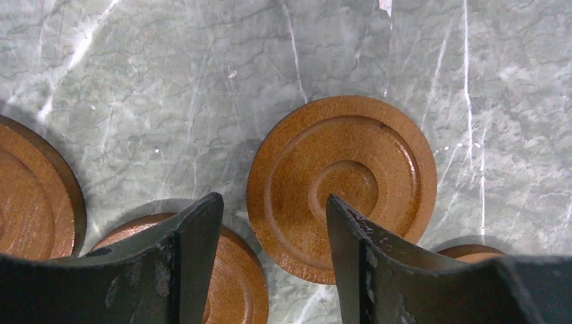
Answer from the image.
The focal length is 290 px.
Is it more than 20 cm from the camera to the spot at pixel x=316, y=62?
Nope.
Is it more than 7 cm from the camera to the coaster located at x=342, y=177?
Yep.
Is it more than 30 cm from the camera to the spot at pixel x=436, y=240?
Nope.
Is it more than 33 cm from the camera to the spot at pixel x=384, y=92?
Nope.
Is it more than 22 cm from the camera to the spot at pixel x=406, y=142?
Nope.
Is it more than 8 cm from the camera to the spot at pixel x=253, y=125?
Yep.
